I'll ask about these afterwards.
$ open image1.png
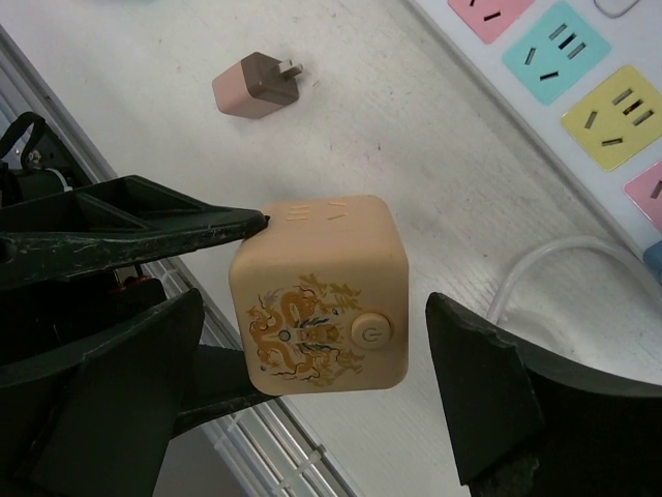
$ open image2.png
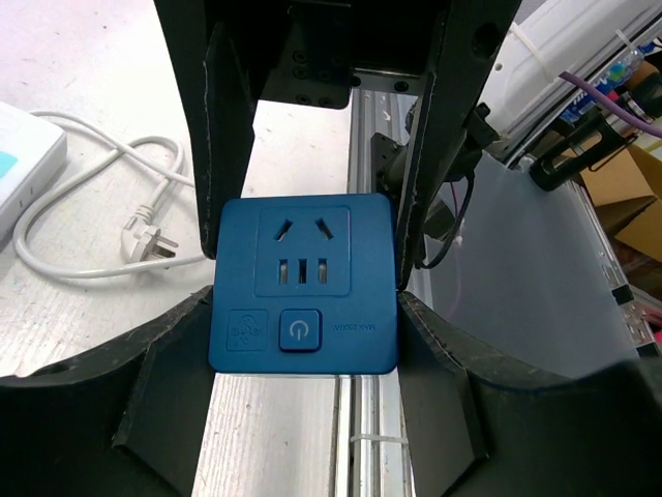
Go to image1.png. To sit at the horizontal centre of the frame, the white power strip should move left.
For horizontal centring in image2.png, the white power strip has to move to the right.
